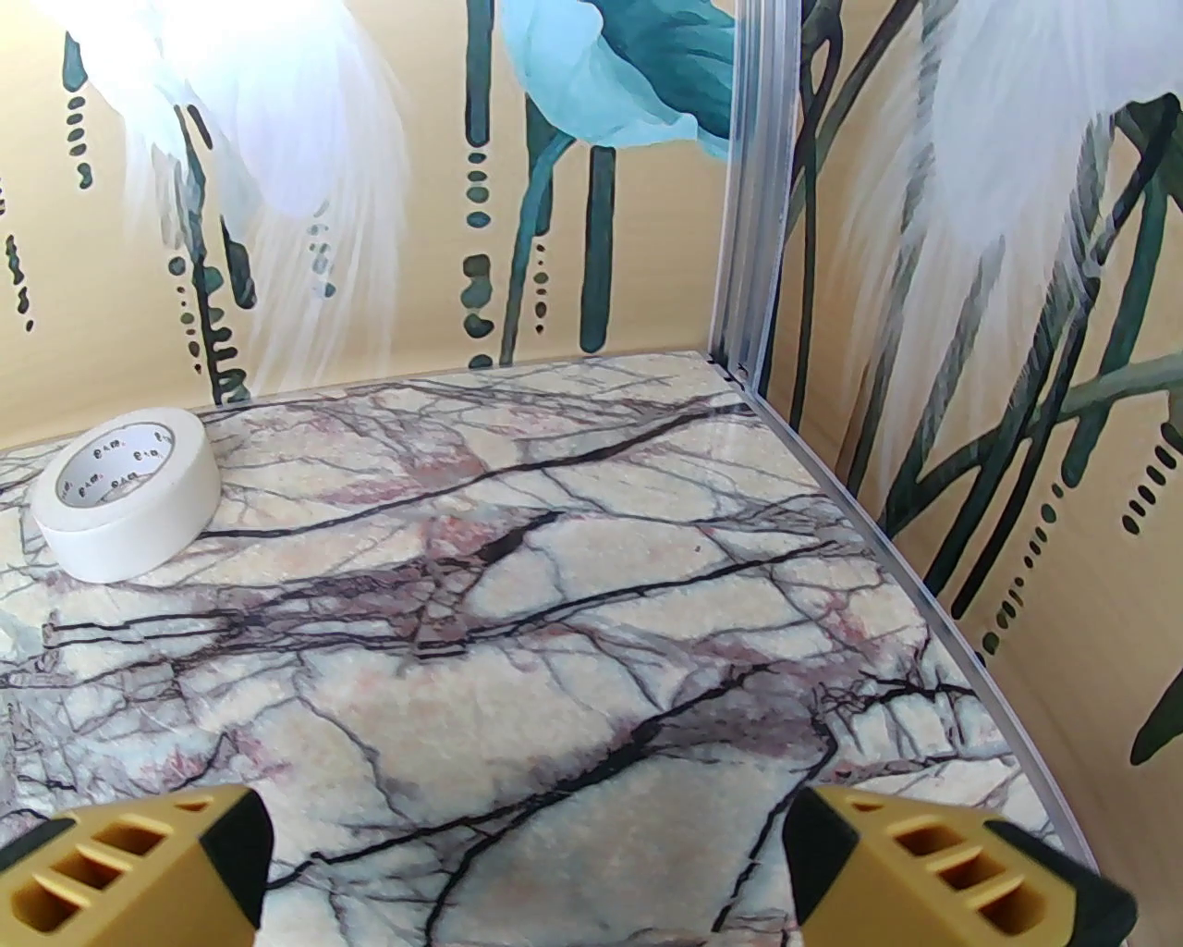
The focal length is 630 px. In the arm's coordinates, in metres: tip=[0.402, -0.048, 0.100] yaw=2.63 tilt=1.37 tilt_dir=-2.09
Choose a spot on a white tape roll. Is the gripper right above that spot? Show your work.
White tape roll: at (137, 514)
Spot straight below the gripper: (543, 907)
Offset right in the picture ≈ -0.193 m
Offset up in the picture ≈ 0.148 m
Picture right, in the arm's axes = (cos(yaw), sin(yaw)) = (cos(2.63), sin(2.63)) = (-0.872, 0.490)
Picture up, in the arm's axes = (-sin(yaw), cos(yaw)) = (-0.490, -0.872)
Move = offset right × picture right + offset up × picture up = -0.193 × (-0.872, 0.490) + 0.148 × (-0.490, -0.872) = (0.096, -0.224) m
New position = tip + move = (0.402, -0.048) + (0.096, -0.224) = (0.498, -0.272) m
Length of the move = √(0.096² + (-0.224)²) = 0.244 m
Lined up (within 0.02 m)? 0.244 ≥ 0.02, so no
